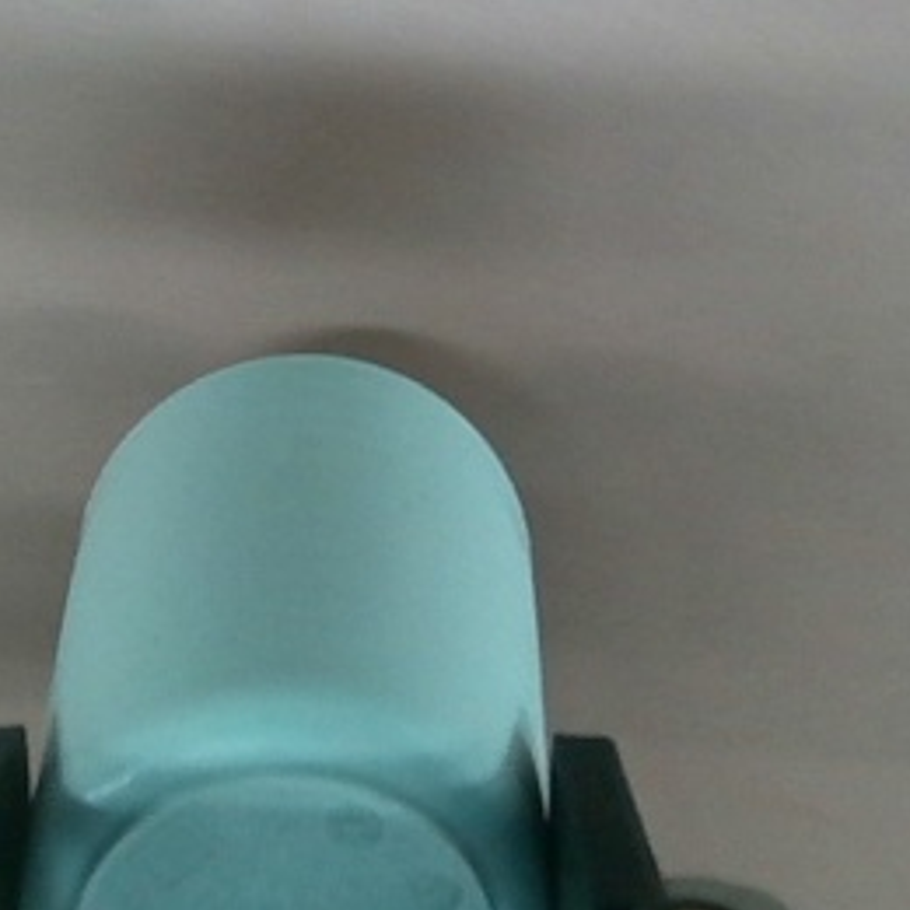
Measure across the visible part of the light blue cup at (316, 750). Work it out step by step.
Actual size ~ 5.4 cm
Edges: (50, 750), (544, 750)
Apparent size = 544 - 50 = 494 px
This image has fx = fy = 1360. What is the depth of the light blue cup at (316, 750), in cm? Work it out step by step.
Distance = focal length * actual size / apparent size = 1360 * 5.4 / 494 = 14.9 cm
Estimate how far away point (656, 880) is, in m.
0.12
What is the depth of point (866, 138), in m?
0.25
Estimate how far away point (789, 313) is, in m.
0.25
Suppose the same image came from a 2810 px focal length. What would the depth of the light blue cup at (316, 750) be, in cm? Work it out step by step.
Distance = focal length * actual size / apparent size = 2810 * 5.4 / 494 = 30.7 cm
